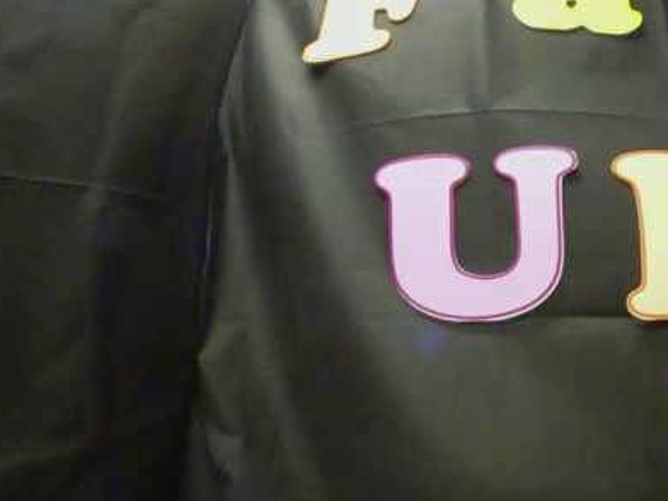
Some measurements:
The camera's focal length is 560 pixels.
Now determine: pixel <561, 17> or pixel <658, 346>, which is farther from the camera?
pixel <561, 17>
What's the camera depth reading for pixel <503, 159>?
30.9 inches
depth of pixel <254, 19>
39.9 inches
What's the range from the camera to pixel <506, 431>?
27.9 inches
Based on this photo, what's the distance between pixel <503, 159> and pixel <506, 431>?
18.4 inches
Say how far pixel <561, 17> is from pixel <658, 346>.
25.7 inches
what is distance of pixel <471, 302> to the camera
30.0 inches
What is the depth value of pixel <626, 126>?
29.0 inches
